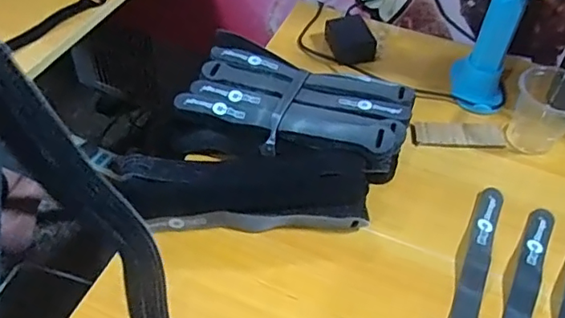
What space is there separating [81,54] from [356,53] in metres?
0.807

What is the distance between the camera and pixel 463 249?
466 mm

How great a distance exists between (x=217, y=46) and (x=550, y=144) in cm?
35.8

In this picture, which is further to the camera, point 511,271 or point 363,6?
point 363,6

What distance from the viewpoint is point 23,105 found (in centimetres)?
15.6

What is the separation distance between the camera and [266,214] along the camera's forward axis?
461 mm

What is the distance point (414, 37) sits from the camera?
0.751 metres

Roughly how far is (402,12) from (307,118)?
0.314 m

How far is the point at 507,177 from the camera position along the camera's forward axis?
539 millimetres

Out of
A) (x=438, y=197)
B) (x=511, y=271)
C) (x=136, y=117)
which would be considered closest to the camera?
(x=511, y=271)

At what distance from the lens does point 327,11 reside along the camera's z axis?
0.731 metres

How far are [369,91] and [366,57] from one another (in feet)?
0.396

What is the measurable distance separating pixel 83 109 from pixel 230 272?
104.3 cm

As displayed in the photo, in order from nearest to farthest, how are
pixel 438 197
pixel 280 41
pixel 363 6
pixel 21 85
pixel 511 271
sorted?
1. pixel 21 85
2. pixel 511 271
3. pixel 438 197
4. pixel 280 41
5. pixel 363 6

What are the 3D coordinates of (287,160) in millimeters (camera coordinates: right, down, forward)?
(5, 1, 475)

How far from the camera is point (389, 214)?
49.4cm

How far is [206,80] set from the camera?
54.6 cm

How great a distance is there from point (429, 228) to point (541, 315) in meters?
0.110

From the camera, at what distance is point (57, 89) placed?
129.8 cm

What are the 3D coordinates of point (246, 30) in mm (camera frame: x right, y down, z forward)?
(-57, -205, 873)

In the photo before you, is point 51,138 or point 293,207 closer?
point 51,138

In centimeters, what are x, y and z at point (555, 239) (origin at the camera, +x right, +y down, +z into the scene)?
(24.3, 7.2, 48.9)

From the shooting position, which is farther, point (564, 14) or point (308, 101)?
point (564, 14)
